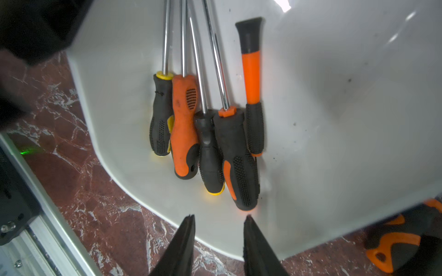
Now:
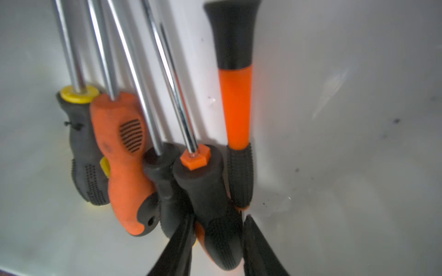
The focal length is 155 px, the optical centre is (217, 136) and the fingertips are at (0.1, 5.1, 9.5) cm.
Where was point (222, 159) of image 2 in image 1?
[243, 113]
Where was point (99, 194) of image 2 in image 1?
[163, 144]
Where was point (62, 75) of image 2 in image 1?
[156, 65]
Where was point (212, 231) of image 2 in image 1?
[235, 165]
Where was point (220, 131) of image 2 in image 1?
[242, 97]
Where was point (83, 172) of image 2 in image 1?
[157, 125]
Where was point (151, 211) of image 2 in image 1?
[193, 159]
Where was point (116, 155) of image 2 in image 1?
[181, 109]
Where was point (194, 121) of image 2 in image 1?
[227, 90]
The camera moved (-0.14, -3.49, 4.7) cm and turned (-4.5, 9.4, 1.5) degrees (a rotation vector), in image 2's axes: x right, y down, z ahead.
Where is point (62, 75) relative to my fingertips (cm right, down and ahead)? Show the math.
Match in image 1: (156, 65)
Lens distortion: small
With the camera's turn undone = (156, 65) rotated by (4.5, -9.4, -1.5) degrees = (118, 45)
Shift in x = 118 − 62 = 56 px
Pixels from centre = 118 − 217 = -99 px
Depth = (focal length × move right − pixels from centre × move ahead) / shift = (155 × (-0.14) − (-99) × 4.7) / 56 = (-21.7 − (-465.3)) / 56 = 443.6 / 56 = 7.9 cm
Right of the camera ≈ -7.9 cm
Down from the camera ≈ -2.9 cm
From the fingertips = (right, down, depth) − fingertips = (-7.9, -2.9, 7.9) − (0.1, 5.1, 9.5) = (-8.0, -8.0, -1.6) cm
Between the fingers? no
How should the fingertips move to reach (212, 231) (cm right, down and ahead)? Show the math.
Match in image 1: (235, 165)
Lens distortion: small
With the camera's turn undone = (235, 165) rotated by (4.5, -9.4, -1.5) degrees = (210, 152)
Shift in y = 152 − 231 = -79 px
Pixels from centre = 152 − 136 = 16 px
Depth = (focal length × move down − pixels from centre × move ahead) / shift = (155 × (-3.49) − 16 × 4.7) / (-79) = (-540.95 − 75.2) / (-79) = -616.15 / (-79) = 7.8 cm
Right of the camera ≈ -0.2 cm
Down from the camera ≈ 4.4 cm
From the fingertips = (right, down, depth) − fingertips = (-0.2, 4.4, 7.8) − (0.1, 5.1, 9.5) = (-0.3, -0.7, -1.7) cm
Between the fingers? maybe
